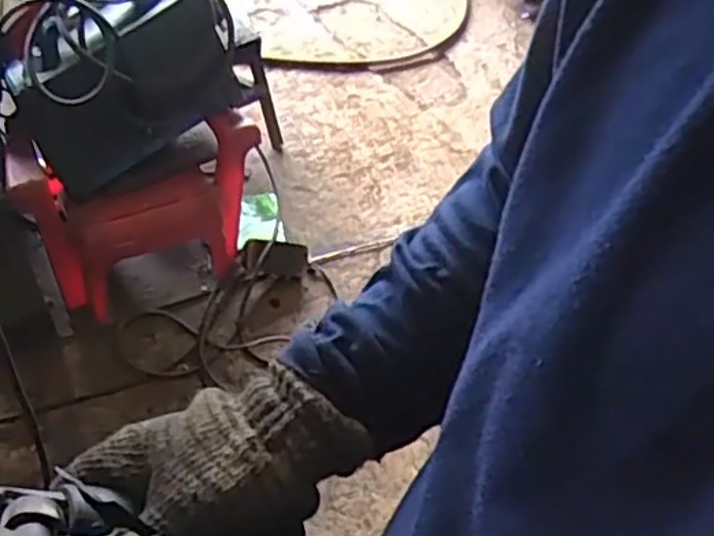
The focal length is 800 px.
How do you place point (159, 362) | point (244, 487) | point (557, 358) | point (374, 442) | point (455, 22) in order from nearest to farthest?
point (557, 358)
point (244, 487)
point (374, 442)
point (159, 362)
point (455, 22)

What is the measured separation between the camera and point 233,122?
1.44 m

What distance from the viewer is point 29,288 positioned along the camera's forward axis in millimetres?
1419

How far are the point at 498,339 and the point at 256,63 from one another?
1584 mm

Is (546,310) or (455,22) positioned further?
(455,22)

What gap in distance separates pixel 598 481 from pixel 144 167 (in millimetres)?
1360

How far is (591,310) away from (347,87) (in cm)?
191.2

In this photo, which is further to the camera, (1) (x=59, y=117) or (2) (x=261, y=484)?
(1) (x=59, y=117)

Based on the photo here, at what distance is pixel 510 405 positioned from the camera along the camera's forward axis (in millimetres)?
242

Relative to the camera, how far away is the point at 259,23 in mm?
2155

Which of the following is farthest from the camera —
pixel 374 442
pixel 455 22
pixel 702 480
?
pixel 455 22

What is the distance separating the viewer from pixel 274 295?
5.258 feet

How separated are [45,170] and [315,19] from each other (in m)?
1.11

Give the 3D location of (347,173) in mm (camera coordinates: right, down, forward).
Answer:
(-27, -219, 1855)

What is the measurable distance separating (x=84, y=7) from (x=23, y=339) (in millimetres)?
601

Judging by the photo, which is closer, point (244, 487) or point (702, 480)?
point (702, 480)

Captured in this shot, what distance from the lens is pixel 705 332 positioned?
190mm

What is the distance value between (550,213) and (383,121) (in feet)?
5.83

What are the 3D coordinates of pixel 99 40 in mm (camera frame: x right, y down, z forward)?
(-435, -386, 1297)

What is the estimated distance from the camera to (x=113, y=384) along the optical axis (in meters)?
1.43

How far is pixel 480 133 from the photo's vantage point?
2.02 metres

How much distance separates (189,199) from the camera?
145.7cm

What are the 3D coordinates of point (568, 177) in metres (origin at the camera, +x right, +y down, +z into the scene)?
(0.062, -0.027, 0.251)
